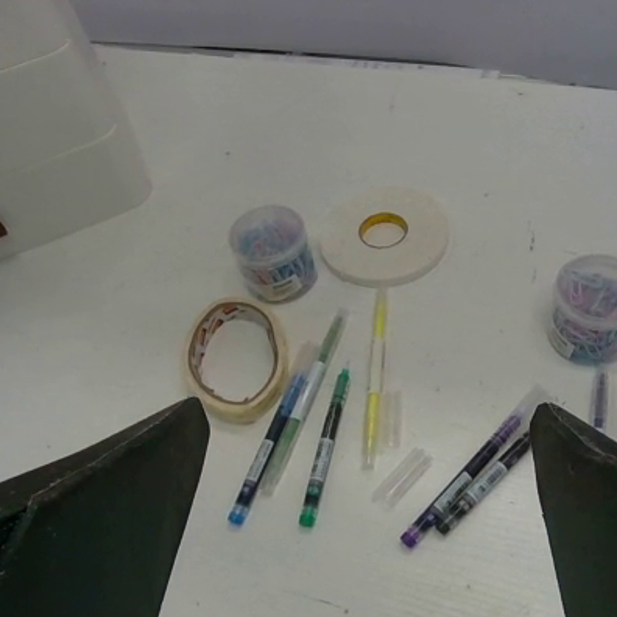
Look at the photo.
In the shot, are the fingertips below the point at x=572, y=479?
No.
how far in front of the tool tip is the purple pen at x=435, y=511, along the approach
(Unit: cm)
The purple pen at x=435, y=511 is 7.8 cm ahead.
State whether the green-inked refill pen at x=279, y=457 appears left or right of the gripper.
That's left.
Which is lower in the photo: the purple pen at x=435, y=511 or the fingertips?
In the photo, the purple pen at x=435, y=511 appears lower than the fingertips.
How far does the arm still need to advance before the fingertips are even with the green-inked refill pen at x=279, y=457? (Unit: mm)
120 mm.
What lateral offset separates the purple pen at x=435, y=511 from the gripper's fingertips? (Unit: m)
0.032 m right, approximately.
